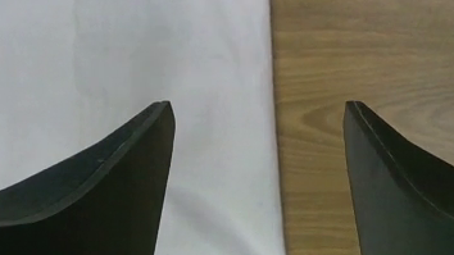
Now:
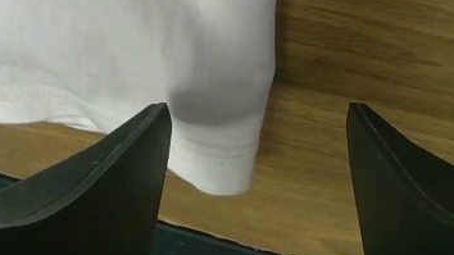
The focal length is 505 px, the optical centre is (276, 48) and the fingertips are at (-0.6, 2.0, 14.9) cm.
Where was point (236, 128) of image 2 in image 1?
out of view
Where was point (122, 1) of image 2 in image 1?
[210, 244]
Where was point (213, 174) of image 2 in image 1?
out of view
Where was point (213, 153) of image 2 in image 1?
out of view
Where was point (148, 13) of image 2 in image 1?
[223, 248]
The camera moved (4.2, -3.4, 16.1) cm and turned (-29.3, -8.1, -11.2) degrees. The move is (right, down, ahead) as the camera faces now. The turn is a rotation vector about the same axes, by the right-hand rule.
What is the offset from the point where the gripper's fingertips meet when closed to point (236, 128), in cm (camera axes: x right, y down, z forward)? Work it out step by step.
Same point in image 1: out of view, so can't triangulate
Depth ≈ 15.9 cm
Right of the camera = (x − centre x) × depth ÷ focal length = (236 − 276) × 15.9 ÷ 505 = -1.3 cm
Down from the camera = (y − centre y) × depth ÷ focal length = (128 − 48) × 15.9 ÷ 505 = 2.5 cm
Offset = (right, down, depth) − fingertips = (-1.3, 2.5, 15.9) − (-0.6, 2.0, 14.9) = (-0.7, 0.5, 1.0) cm
Would the fingertips close on that exact spot? maybe
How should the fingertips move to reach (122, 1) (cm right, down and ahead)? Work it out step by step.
Same point in image 1: (210, 244)
Lens distortion: small
Corrected for the turn = (210, 244) rotated by (29.3, 8.1, 11.2) degrees = (275, -32)
Shift in x = 275 − 122 = 153 px
Pixels from centre = 275 − 276 = -1 px
Depth = (focal length × move right − pixels from centre × move ahead) ÷ shift = (505 × 4.2 − (-1) × 16.1) ÷ 153 = (2121 − (-16.1)) ÷ 153 = 2137.1 ÷ 153 = 14.0 cm
Right of the camera = (x − centre x) × depth ÷ focal length = (122 − 276) × 14.0 ÷ 505 = -4.3 cm
Down from the camera = (y − centre y) × depth ÷ focal length = (1 − 48) × 14.0 ÷ 505 = -1.3 cm
Offset = (right, down, depth) − fingertips = (-4.3, -1.3, 14.0) − (-0.6, 2.0, 14.9) = (-3.7, -3.3, -0.9) cm
Would the fingertips close on that exact spot? no
